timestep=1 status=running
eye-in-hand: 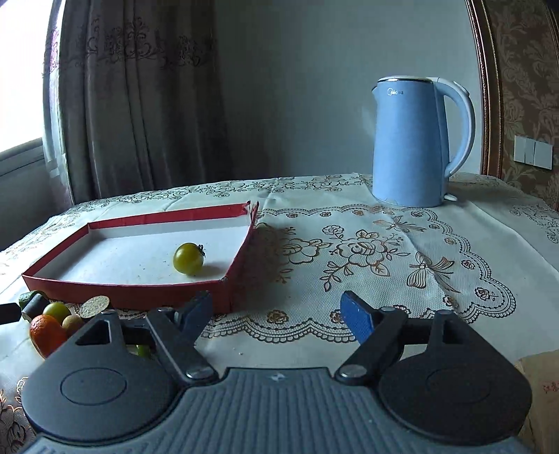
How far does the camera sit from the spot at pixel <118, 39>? 0.681 metres
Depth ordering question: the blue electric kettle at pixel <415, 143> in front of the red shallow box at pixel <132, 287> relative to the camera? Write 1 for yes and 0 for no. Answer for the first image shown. 0
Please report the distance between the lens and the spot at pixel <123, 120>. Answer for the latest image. 0.819 metres
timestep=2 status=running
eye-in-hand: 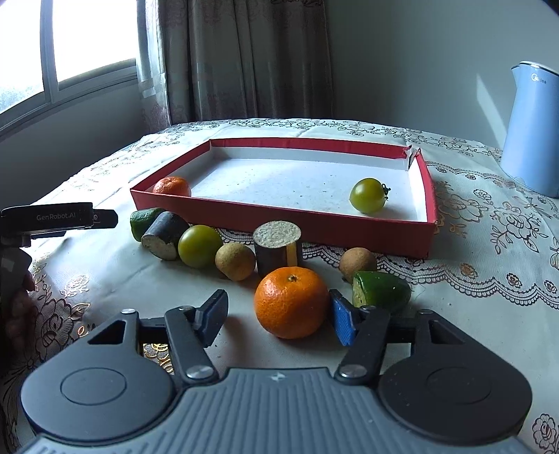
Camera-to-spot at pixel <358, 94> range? 1.097 metres
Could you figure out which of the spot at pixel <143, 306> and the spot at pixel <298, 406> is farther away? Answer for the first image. the spot at pixel <143, 306>
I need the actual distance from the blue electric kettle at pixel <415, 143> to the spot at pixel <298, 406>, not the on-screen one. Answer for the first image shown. 0.440 metres
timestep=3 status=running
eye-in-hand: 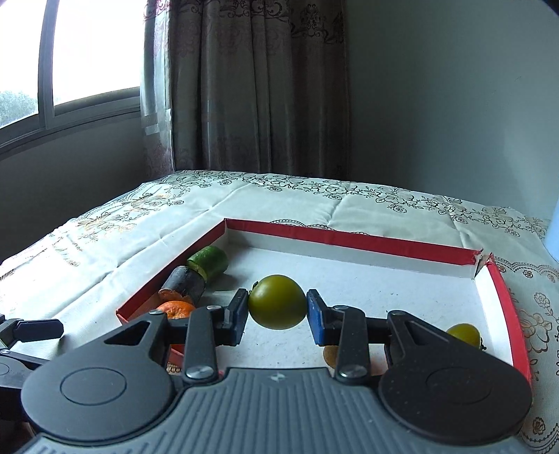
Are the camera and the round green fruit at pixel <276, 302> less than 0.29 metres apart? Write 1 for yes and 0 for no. 1
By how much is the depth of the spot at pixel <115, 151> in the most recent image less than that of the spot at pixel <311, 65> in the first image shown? 0.222 metres
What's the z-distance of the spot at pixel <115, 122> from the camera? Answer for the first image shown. 0.790 metres
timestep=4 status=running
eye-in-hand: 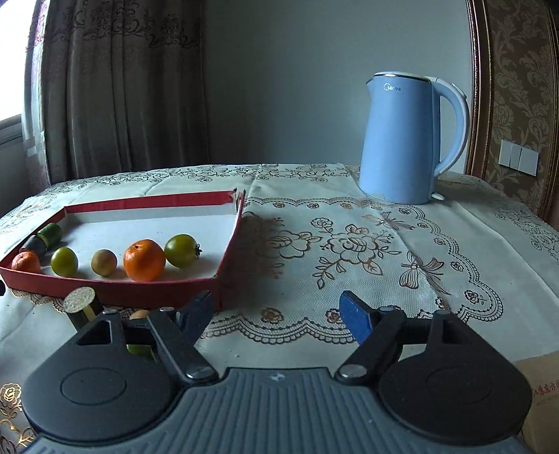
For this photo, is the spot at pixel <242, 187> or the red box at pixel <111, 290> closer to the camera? the red box at pixel <111, 290>
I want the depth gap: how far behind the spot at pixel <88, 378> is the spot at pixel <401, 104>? 0.313 metres
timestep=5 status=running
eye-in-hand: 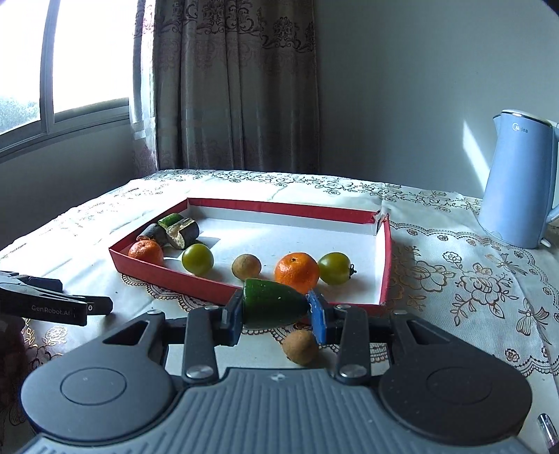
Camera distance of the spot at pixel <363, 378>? 0.054 metres
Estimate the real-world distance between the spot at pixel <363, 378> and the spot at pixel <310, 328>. 0.168 metres
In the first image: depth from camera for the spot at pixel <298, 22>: 0.886 metres
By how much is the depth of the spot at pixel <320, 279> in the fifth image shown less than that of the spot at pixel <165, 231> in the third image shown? 0.098 metres
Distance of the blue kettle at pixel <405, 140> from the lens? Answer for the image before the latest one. 0.379 metres
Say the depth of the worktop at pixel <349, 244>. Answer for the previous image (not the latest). 0.291 metres
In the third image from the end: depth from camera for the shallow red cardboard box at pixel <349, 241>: 0.279 metres
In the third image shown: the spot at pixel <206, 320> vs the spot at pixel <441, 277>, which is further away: the spot at pixel <441, 277>
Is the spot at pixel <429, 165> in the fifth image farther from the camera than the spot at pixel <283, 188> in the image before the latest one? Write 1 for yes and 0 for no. 1
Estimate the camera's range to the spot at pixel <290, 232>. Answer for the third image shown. 0.301 metres
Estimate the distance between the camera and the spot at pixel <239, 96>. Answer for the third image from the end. 0.763 metres
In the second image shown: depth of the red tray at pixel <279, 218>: 0.209 metres
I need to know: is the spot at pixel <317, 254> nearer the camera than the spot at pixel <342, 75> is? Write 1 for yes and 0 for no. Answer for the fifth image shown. 1
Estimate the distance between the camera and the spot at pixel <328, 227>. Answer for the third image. 0.367 metres
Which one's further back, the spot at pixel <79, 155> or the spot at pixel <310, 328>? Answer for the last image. the spot at pixel <79, 155>
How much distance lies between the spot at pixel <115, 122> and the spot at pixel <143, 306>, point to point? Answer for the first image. 0.897 metres
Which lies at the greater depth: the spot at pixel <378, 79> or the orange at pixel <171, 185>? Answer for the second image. the spot at pixel <378, 79>
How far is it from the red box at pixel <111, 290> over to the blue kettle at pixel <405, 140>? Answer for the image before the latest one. 0.451 metres
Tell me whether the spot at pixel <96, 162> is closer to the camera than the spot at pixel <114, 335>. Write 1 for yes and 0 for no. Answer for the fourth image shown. 0
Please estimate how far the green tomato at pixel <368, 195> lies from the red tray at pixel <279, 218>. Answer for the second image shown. 0.091 metres
